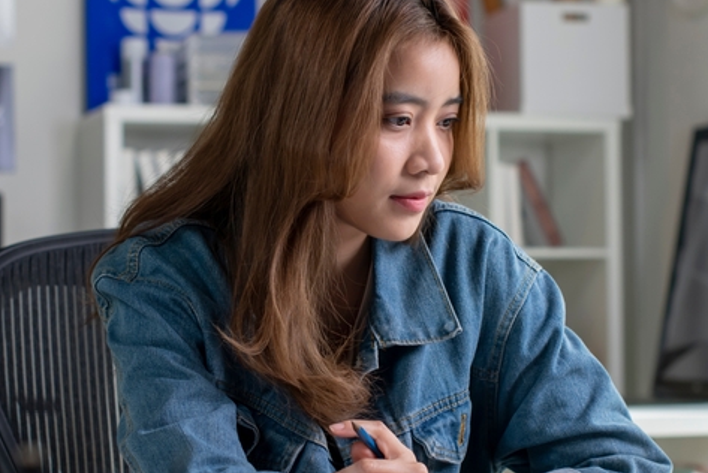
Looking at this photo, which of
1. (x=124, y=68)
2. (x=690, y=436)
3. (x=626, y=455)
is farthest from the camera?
(x=124, y=68)

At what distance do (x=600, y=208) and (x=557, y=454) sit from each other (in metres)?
2.31

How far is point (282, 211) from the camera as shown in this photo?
1.36 m

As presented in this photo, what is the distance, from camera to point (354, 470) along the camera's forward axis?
45.6 inches

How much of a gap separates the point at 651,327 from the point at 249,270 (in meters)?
2.69

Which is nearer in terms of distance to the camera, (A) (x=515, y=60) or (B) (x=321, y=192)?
(B) (x=321, y=192)

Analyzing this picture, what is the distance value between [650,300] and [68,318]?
2.59 metres

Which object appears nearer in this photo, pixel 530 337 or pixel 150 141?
pixel 530 337

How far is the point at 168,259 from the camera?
4.40 ft

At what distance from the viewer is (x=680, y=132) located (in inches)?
146

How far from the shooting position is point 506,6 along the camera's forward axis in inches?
145

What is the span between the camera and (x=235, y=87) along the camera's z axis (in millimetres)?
1412

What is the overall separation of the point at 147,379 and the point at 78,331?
0.97ft

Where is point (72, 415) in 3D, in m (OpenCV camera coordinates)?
(-0.30, 0.19, 1.48)

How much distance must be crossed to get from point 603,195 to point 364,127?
7.67 feet

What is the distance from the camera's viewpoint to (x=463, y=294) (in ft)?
4.65

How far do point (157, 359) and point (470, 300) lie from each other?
346mm

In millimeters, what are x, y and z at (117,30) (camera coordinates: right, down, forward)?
(-599, -520, 3528)

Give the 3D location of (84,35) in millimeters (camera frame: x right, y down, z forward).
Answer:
(-679, -507, 3510)

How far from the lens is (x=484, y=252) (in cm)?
146

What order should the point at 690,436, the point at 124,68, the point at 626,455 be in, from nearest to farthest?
the point at 626,455 → the point at 690,436 → the point at 124,68

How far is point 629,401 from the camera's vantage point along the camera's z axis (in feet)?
11.8
